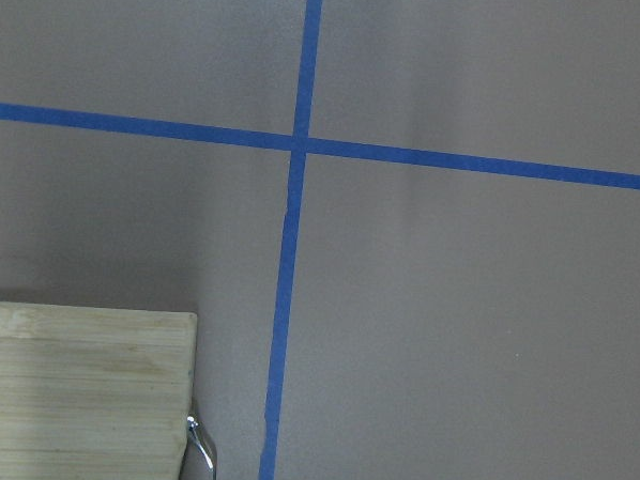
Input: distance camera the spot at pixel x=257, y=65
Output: 12.7 in
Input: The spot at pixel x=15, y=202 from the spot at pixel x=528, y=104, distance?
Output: 13.6 in
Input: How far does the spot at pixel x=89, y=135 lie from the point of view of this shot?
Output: 12.4 in
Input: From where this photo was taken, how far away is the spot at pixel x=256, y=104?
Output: 12.7 in
